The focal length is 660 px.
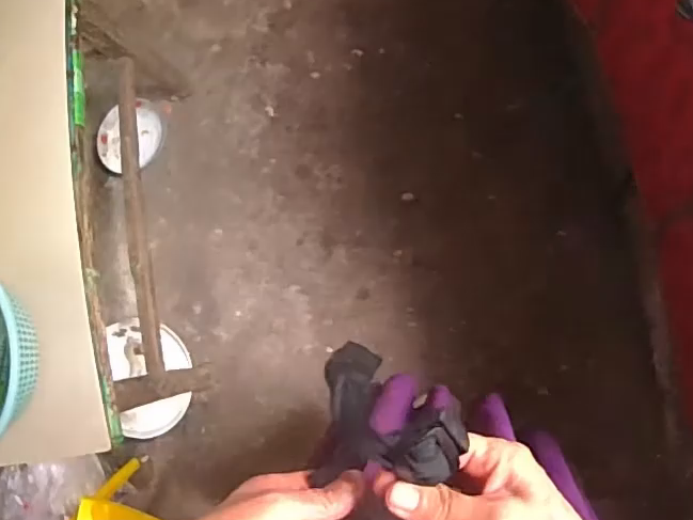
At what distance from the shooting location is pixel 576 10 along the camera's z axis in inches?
46.15

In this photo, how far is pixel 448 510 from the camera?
0.318 meters

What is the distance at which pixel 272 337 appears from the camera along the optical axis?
1316 mm

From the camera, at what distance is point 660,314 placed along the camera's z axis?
1180 mm

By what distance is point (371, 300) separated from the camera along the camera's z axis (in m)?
1.317
